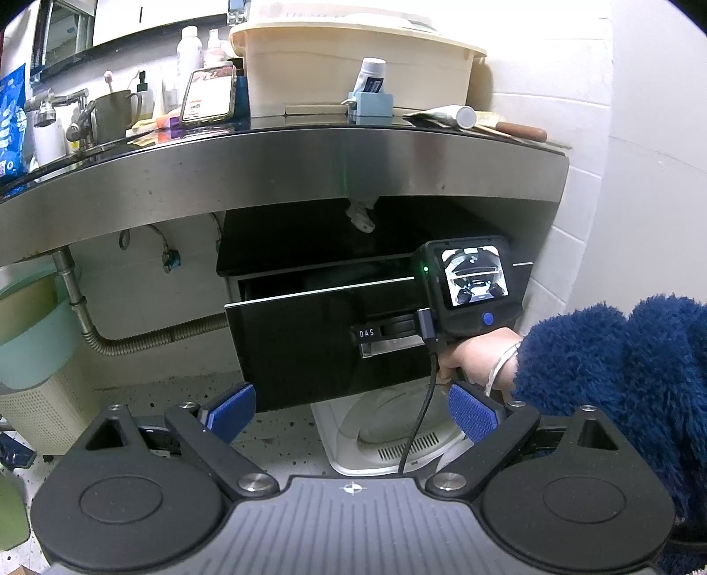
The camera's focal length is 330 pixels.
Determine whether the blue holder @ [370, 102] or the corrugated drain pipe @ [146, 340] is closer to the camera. The blue holder
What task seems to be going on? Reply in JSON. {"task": "opening or closing a drawer", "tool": "handheld gripper device"}
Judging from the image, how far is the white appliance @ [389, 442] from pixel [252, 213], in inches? About 21.6 inches
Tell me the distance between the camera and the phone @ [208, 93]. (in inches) About 15.7 inches
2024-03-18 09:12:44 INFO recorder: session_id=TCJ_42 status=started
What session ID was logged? The logged session ID is TCJ_42.
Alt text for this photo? A person in a fluffy blue sleeve holds a device with a screen beneath a cluttered bathroom counter.
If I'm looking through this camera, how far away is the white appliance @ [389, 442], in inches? About 27.2 inches
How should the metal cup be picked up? Grip it gently and lift it straight up, so the crowded items around it aren't knocked over.
